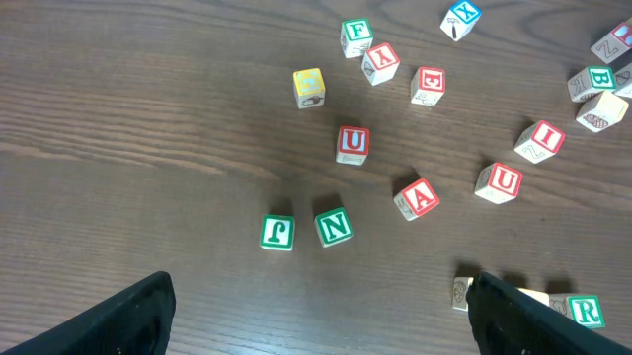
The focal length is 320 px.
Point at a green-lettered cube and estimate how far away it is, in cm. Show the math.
Position in the image: (277, 227)
Edges: (260, 231), (294, 234)
Apparent span = √((294 - 260)² + (234 - 231)²) = 34 px
Physical span ≈ 3.1 cm
Distance = focal length · physical span / apparent span = 320 · 3.1 / 34 = 29.2 cm
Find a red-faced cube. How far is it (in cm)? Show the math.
Position in the image: (416, 200)
Edges: (401, 210), (432, 189)
Apparent span = √((432 - 401)² + (210 - 189)²) = 37 px
Physical span ≈ 3.7 cm
Distance = focal length · physical span / apparent span = 320 · 3.7 / 37 = 32.0 cm
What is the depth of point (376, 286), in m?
0.32
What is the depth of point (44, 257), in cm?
31.3
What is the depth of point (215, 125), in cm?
36.2
